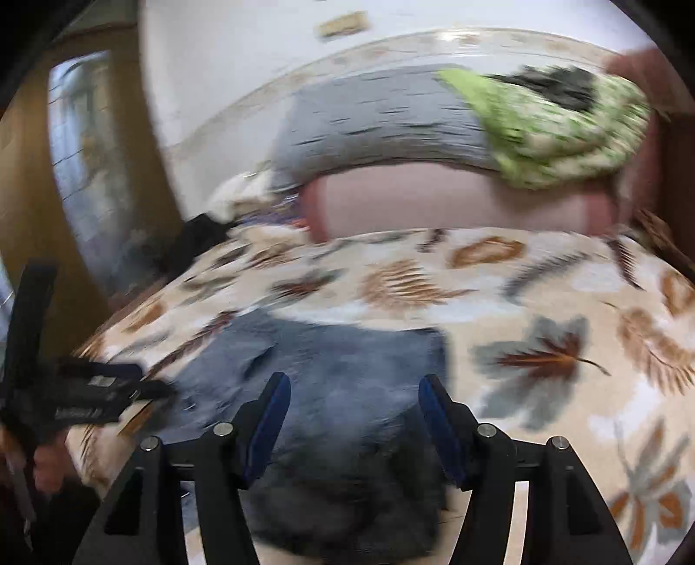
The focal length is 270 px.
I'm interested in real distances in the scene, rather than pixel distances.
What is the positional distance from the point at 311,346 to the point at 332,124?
1.894 ft

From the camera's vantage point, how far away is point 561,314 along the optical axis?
0.25 m

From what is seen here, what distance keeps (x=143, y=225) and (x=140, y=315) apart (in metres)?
0.81

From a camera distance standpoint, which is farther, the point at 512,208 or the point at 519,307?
the point at 512,208

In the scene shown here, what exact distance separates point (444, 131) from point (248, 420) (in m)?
0.58

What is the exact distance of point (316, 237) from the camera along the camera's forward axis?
69.3 centimetres

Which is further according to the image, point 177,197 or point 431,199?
point 177,197

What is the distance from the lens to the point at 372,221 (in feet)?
2.01

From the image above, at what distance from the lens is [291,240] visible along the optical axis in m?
0.69

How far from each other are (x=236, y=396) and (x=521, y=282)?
1.227 ft

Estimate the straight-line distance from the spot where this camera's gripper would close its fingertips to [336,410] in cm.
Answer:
6.1

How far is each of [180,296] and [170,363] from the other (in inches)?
10.84

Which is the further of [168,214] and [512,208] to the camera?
[168,214]

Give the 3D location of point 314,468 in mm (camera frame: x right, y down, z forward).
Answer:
(-23, 98, 140)

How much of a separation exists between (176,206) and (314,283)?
1.18 m

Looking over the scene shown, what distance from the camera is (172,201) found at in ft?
3.54

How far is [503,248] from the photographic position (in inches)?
16.45

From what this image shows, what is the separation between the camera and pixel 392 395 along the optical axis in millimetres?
181

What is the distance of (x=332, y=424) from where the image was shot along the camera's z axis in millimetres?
168

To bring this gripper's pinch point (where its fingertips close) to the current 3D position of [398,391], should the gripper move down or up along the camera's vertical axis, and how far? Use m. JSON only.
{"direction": "down", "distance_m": 0.024}

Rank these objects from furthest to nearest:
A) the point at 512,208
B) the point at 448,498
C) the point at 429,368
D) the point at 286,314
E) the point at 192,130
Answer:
the point at 192,130 → the point at 512,208 → the point at 286,314 → the point at 429,368 → the point at 448,498

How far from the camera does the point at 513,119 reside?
319 millimetres

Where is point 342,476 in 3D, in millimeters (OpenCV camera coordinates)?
(-5, 100, 134)

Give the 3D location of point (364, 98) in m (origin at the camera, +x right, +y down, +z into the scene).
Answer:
(0.032, -0.530, 0.528)

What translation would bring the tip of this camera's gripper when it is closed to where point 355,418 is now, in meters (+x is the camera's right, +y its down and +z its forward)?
(0.001, 0.039, 0.041)

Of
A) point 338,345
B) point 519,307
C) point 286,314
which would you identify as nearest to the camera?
point 338,345

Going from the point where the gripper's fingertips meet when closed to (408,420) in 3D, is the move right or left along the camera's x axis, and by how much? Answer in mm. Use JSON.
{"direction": "right", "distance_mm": 36}
